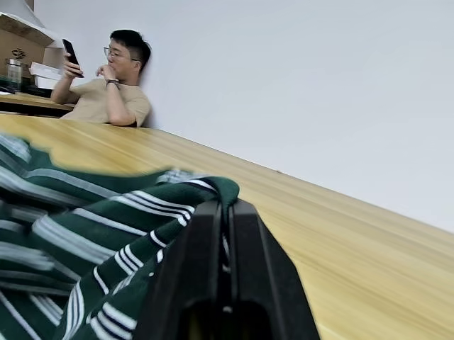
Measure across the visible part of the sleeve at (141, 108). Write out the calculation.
Actual size ≈ 9.6 cm
Opposite edges: (133, 114), (150, 104)
Apparent size = √((150 - 133)² + (114 - 104)²) = 20 px
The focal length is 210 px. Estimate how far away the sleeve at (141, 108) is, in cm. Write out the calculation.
Distance from the camera = focal length · actual size / apparent size = 210 · 9.6 / 20 = 100.8 cm
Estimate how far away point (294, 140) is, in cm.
74.3
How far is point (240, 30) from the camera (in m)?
0.787
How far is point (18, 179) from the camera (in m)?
0.152
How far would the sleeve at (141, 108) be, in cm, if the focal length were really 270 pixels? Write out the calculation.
Distance from the camera = focal length · actual size / apparent size = 270 · 9.6 / 20 = 129.6 cm
